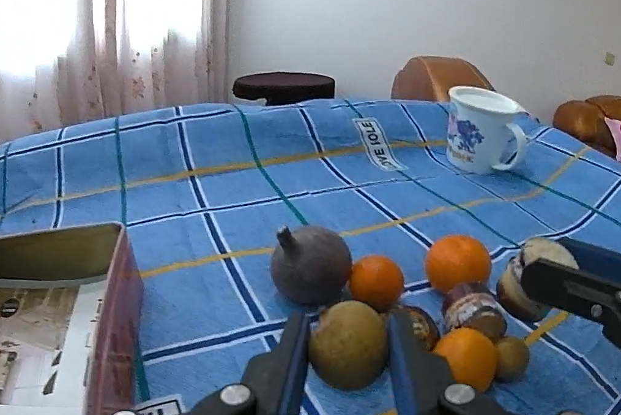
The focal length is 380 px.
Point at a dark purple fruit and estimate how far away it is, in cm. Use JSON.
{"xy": [310, 263], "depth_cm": 21.5}
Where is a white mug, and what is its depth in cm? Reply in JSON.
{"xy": [484, 137], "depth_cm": 43.7}
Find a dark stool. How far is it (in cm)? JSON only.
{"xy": [284, 87], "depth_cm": 195.2}
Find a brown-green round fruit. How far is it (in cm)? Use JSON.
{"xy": [348, 345], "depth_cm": 10.6}
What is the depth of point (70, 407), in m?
0.139
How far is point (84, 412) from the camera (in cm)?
10.0
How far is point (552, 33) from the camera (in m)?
2.112
